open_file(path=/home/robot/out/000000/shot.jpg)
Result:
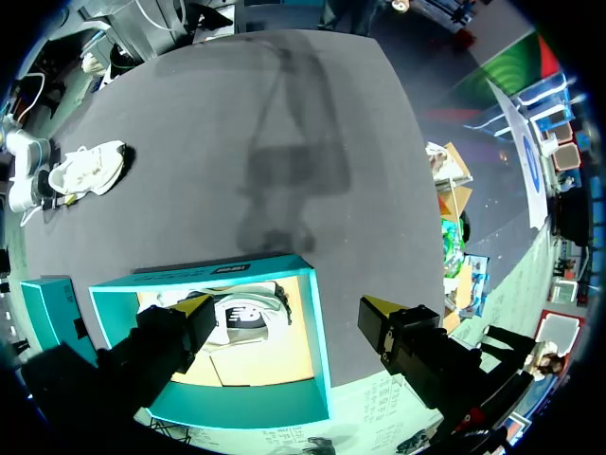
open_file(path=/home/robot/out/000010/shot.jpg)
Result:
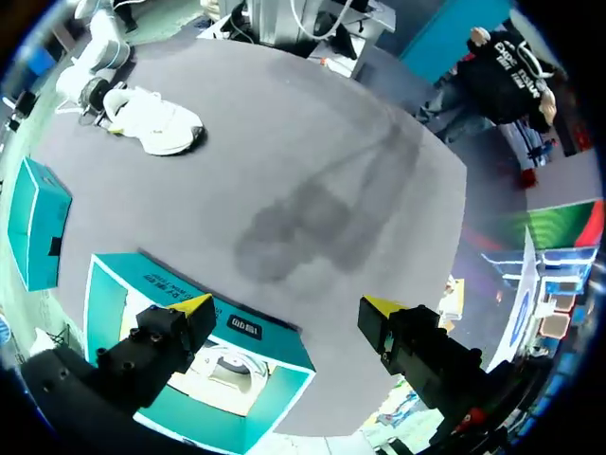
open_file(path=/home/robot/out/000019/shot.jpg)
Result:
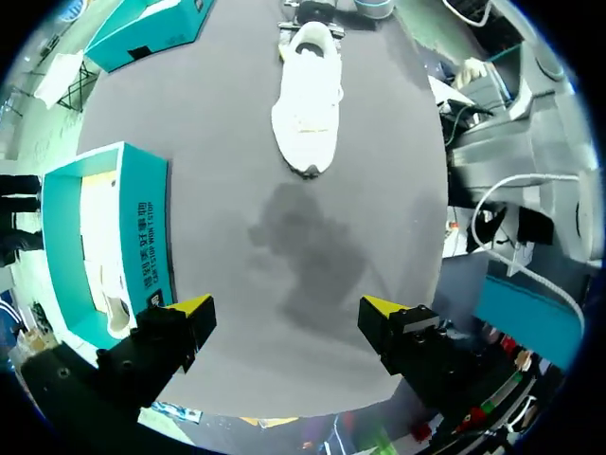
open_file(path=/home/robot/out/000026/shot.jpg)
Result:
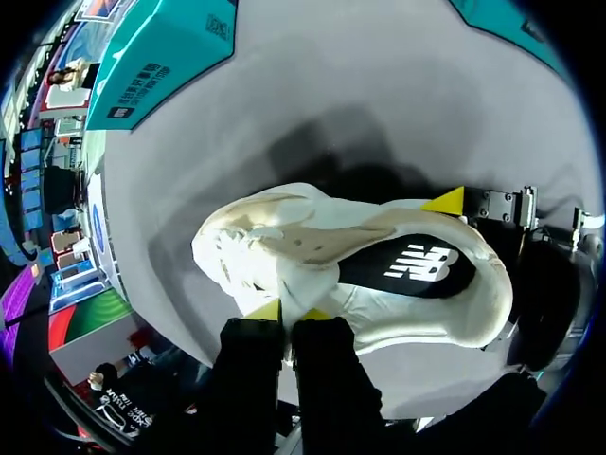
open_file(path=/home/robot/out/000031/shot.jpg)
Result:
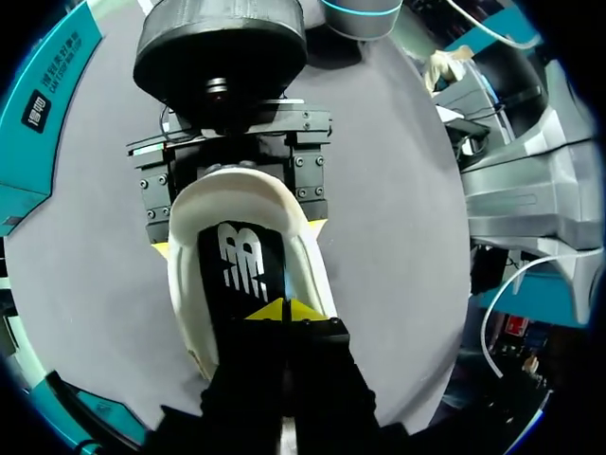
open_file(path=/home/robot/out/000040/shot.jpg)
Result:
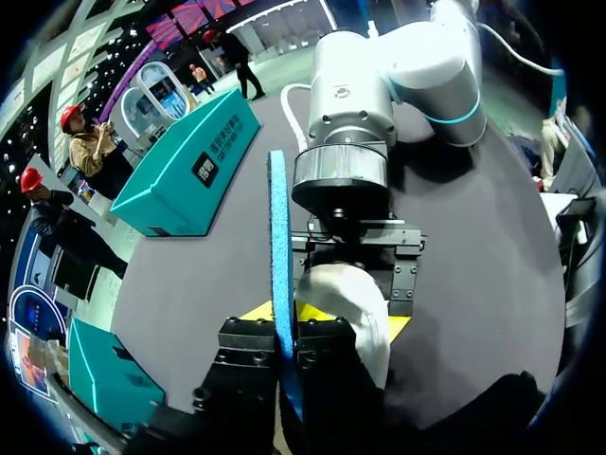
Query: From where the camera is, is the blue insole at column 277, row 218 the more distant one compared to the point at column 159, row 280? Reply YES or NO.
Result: NO.
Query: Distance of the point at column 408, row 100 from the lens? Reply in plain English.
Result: Depth: 17.5 centimetres.
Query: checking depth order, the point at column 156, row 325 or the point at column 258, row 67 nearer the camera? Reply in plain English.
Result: The point at column 156, row 325, by the look of it.
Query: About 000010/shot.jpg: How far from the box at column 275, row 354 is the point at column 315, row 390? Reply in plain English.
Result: ~25.5 centimetres
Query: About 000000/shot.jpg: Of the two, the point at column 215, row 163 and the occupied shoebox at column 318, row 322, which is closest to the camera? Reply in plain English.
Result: Looks like the occupied shoebox at column 318, row 322.
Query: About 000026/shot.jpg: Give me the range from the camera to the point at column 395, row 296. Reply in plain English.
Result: The camera is 14.6 centimetres from the point at column 395, row 296.
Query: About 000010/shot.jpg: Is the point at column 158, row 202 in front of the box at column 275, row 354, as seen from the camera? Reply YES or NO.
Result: NO.
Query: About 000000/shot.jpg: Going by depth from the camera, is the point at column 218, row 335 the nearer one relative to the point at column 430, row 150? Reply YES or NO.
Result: YES.
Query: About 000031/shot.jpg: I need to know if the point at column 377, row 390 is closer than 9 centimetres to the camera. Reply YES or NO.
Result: NO.
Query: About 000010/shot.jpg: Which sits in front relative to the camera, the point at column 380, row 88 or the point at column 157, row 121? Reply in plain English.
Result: The point at column 157, row 121 sits closer.
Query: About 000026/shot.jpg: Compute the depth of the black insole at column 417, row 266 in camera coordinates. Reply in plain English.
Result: The depth is 13.2 centimetres.
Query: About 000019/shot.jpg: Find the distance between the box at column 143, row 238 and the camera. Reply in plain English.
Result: That's 24.3 centimetres.
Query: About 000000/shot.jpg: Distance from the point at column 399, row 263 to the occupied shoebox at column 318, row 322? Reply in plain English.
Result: 25.9 centimetres or so.
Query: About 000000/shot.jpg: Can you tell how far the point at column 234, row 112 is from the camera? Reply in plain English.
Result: Around 35.6 centimetres.
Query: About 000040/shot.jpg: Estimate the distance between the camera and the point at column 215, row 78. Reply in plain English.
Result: The depth is 560.5 centimetres.
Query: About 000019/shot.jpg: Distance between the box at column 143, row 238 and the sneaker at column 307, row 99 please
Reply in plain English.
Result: Just about 32.6 centimetres.
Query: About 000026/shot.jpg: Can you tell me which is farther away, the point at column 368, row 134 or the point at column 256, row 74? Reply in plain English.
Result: The point at column 256, row 74, I'd say.
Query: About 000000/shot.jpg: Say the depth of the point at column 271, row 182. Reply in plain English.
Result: Looks like 36.3 centimetres.
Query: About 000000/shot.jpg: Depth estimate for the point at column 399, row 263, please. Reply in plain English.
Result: It's 39.1 centimetres away.
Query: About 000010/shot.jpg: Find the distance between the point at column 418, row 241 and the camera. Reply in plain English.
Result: About 42.2 centimetres from the camera.
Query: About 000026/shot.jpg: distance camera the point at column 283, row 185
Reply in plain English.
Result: 20.7 centimetres.
